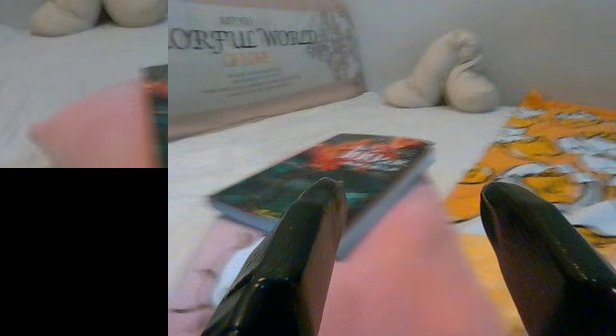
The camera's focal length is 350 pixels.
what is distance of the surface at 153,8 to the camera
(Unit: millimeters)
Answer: 1138 millimeters
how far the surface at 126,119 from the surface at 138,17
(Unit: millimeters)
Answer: 883 millimeters
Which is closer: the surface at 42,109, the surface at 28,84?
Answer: the surface at 42,109
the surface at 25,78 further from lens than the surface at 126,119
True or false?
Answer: true
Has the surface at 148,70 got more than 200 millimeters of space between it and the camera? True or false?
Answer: true
